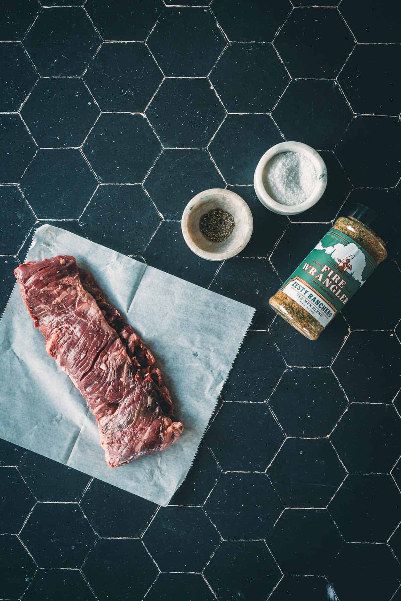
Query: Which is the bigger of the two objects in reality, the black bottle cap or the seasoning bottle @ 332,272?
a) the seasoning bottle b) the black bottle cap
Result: a
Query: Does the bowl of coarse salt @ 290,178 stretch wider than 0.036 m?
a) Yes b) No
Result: a
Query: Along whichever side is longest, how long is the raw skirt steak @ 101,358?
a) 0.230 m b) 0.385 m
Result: a
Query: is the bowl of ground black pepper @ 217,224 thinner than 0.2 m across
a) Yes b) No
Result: a
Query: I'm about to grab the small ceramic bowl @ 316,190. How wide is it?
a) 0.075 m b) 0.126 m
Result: a
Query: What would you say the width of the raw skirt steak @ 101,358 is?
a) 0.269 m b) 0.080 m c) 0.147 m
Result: b
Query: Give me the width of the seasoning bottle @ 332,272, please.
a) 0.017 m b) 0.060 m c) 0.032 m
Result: b
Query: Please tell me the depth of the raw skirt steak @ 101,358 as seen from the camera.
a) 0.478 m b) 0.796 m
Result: a
